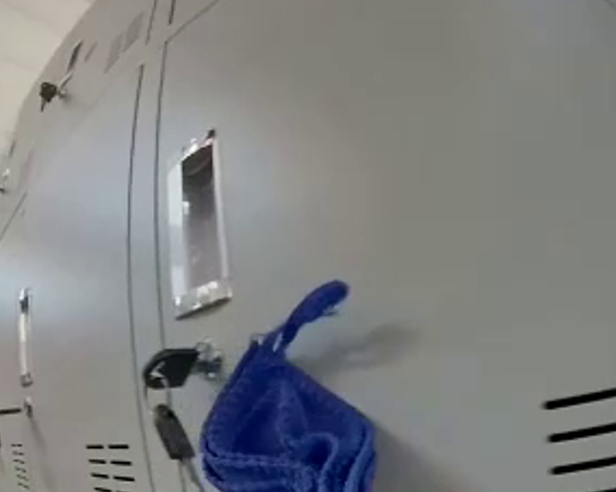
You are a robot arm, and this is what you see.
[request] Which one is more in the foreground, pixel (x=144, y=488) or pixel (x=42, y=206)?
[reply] pixel (x=144, y=488)
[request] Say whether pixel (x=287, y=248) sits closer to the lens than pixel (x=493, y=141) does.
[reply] No.
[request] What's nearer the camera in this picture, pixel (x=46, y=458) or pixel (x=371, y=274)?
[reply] pixel (x=371, y=274)
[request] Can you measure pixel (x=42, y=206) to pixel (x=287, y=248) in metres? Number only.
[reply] 0.384
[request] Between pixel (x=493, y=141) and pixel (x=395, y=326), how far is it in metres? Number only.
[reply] 0.079
